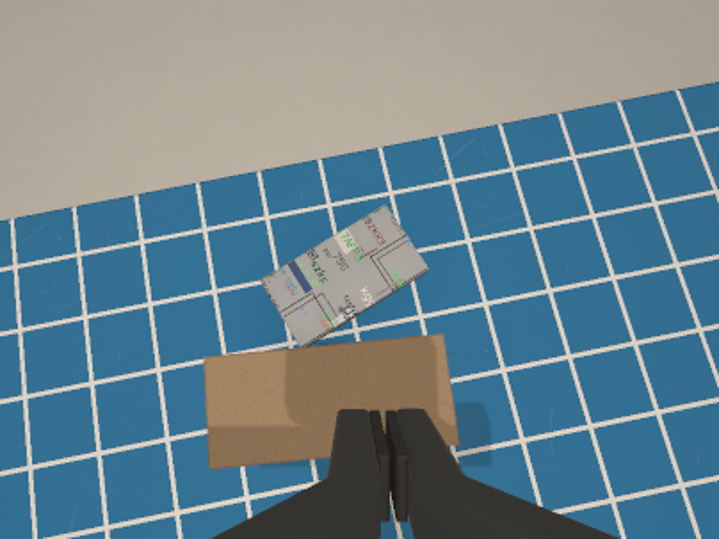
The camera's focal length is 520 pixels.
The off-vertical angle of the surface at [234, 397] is 90°.
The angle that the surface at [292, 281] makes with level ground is 0°.
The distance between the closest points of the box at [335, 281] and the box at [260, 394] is 0.6 centimetres.
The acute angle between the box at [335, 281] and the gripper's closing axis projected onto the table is 31°.
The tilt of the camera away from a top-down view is 11°.
